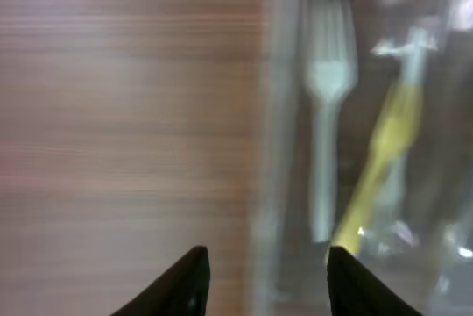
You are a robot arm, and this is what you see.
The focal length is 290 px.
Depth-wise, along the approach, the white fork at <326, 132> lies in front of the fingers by 131 millimeters.
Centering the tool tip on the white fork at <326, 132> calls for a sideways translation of 42 millimeters to the right.
